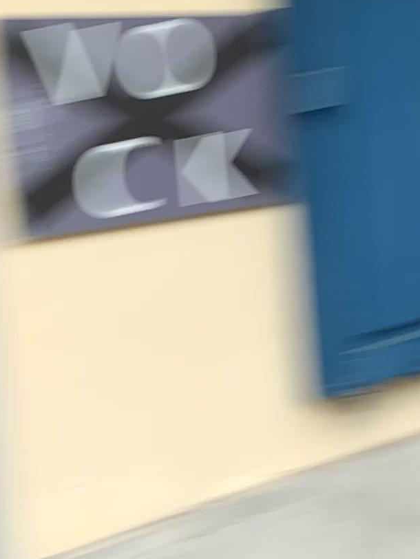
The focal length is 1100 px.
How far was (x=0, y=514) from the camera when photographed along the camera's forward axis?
78.5 inches

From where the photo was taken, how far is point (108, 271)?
2.08 meters

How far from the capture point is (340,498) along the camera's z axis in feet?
7.99

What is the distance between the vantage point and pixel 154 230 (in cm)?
212

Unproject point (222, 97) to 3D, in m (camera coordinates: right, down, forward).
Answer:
(0.02, -0.36, 2.17)

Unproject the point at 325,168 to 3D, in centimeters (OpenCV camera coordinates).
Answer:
(24, -23, 230)

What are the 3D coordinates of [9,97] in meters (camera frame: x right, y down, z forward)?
(-0.35, -0.32, 1.94)

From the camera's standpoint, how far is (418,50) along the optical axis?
95.5 inches

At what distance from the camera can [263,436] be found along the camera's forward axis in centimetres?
233

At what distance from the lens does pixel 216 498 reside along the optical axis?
2.26 m

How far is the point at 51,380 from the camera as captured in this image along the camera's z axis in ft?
6.67

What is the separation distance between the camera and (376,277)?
7.90ft
